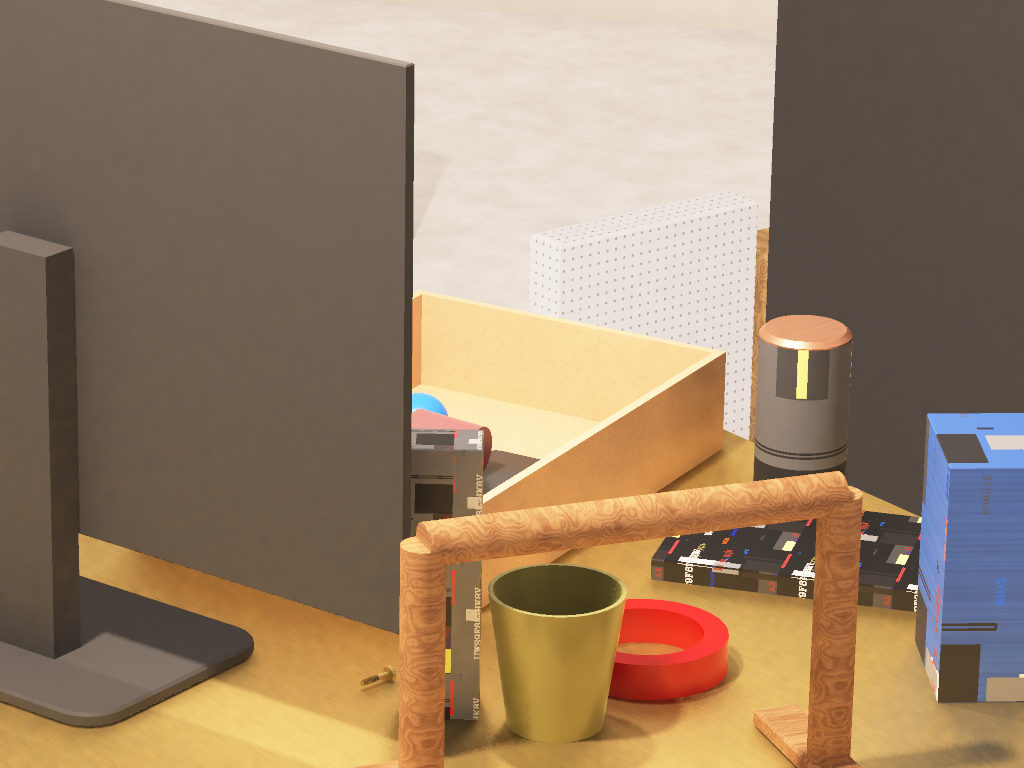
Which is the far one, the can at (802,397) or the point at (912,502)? point at (912,502)
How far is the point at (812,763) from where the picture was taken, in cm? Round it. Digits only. 260
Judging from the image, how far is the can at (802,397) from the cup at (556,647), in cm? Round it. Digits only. 45
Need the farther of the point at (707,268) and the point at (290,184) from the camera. point at (707,268)
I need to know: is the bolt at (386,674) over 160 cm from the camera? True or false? true
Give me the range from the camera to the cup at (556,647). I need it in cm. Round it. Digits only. 262
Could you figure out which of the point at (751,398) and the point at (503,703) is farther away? point at (751,398)
